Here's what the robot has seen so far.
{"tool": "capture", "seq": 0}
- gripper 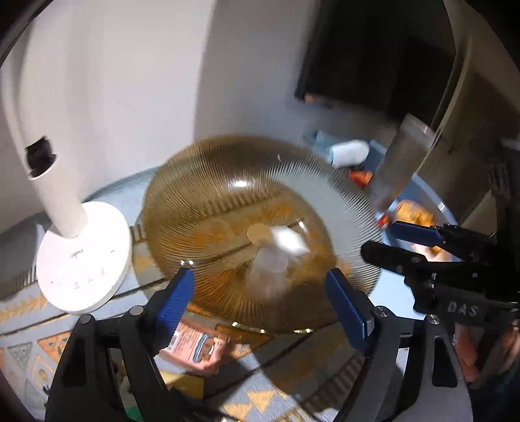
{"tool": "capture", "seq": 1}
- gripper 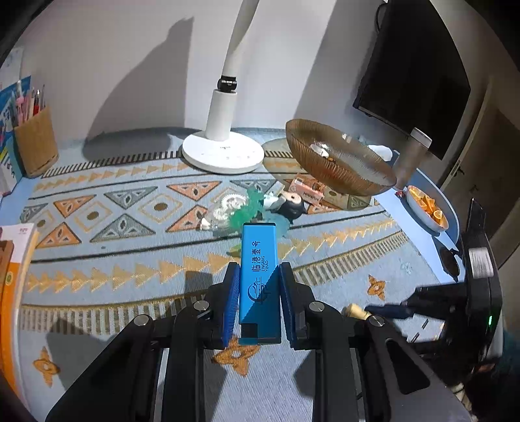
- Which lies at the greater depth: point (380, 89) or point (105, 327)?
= point (380, 89)
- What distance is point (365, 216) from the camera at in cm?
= 34
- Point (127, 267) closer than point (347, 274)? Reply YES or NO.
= YES
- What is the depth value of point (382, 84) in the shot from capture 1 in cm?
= 34
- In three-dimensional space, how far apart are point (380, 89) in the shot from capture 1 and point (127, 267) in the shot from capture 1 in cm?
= 61
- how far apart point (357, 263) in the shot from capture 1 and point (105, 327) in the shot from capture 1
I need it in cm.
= 31
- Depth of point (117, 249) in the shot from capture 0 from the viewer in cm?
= 18
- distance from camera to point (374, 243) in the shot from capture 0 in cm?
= 13
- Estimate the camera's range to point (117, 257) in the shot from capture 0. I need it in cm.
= 18
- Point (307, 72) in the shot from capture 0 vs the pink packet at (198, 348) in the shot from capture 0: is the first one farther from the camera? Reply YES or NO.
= YES
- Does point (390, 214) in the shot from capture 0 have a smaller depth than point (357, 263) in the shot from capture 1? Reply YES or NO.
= NO
